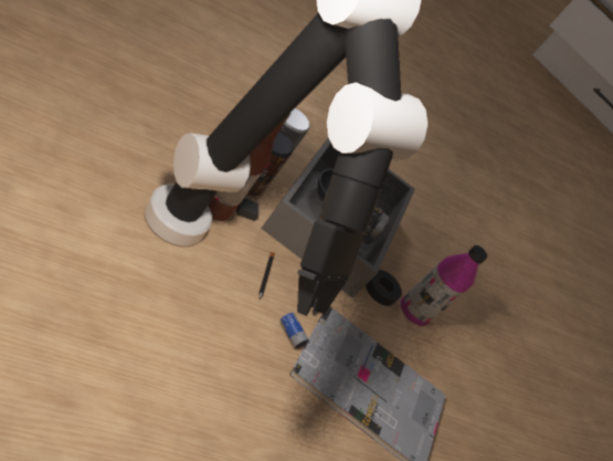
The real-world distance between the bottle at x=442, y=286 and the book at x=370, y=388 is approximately 23.2 cm.
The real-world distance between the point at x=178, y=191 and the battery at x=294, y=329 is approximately 27.4 cm.
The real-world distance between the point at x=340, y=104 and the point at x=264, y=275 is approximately 41.4 cm.
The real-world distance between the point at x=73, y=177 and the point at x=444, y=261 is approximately 62.6 cm.
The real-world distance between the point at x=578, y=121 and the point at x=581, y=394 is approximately 123.9 cm.
